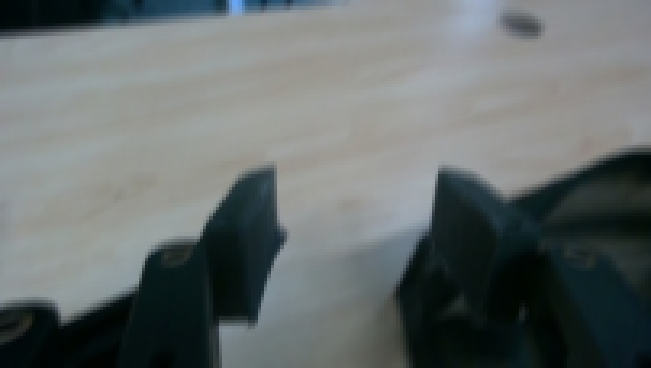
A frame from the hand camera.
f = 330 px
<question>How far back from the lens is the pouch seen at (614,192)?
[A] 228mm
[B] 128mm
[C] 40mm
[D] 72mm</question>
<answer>A</answer>
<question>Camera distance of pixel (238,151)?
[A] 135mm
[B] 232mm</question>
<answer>B</answer>
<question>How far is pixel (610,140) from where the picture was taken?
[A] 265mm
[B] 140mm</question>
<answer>A</answer>
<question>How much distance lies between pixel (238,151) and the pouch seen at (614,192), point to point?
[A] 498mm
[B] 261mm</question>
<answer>B</answer>
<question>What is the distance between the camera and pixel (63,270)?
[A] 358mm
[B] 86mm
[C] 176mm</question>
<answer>C</answer>
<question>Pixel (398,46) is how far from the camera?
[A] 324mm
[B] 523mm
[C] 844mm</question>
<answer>A</answer>
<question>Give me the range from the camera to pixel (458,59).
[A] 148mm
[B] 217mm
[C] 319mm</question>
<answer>C</answer>
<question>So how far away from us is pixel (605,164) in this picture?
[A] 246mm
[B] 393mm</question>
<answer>A</answer>
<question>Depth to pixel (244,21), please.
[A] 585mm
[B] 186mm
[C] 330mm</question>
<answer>C</answer>
